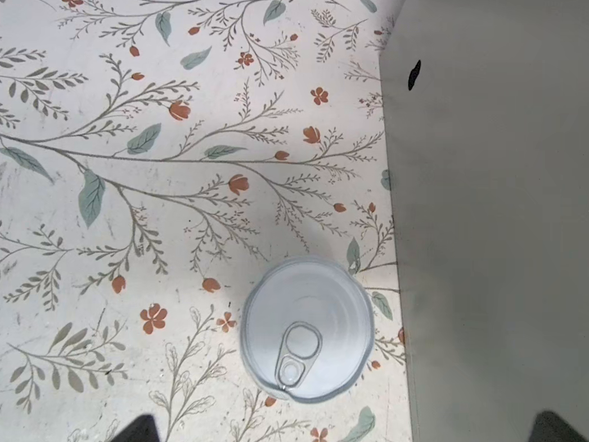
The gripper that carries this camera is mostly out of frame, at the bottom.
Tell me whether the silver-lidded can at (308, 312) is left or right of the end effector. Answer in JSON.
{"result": "left"}
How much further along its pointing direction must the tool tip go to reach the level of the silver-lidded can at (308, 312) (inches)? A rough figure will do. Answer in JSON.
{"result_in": 4}
